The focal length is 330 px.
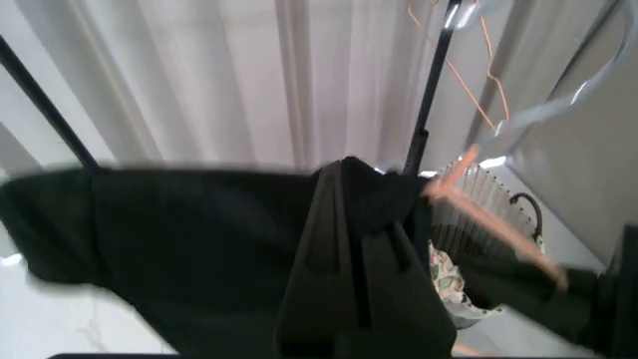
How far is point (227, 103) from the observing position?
3.446 feet

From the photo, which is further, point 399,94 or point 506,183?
point 506,183

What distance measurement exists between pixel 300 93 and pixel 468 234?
0.838m

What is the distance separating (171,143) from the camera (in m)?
1.121

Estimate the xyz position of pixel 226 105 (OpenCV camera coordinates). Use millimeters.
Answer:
(-286, -248, 1053)

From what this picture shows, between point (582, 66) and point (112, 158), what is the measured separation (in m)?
1.839

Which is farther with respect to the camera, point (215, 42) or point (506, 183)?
point (506, 183)

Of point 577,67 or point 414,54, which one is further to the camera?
point 577,67

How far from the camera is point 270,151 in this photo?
1238 mm

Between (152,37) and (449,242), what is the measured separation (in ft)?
4.130

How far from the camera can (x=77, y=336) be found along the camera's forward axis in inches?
45.72

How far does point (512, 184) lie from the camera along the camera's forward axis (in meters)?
1.644

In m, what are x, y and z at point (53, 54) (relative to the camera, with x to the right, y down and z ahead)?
(-0.658, -0.321, 0.809)

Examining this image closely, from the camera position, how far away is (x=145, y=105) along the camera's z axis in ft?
3.273

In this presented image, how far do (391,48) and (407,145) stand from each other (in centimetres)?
47.6

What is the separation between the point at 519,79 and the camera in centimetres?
129.3

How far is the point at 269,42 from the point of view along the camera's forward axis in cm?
92.7

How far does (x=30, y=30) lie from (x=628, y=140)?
191.6 centimetres

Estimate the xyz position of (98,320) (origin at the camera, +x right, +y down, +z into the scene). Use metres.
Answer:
(-0.804, 0.517, 1.195)

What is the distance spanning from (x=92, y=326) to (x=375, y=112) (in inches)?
51.45

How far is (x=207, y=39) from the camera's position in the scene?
2.902 ft

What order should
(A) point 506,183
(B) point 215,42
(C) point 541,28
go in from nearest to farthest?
(B) point 215,42 < (C) point 541,28 < (A) point 506,183

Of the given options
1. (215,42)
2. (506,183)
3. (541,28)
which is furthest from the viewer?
(506,183)
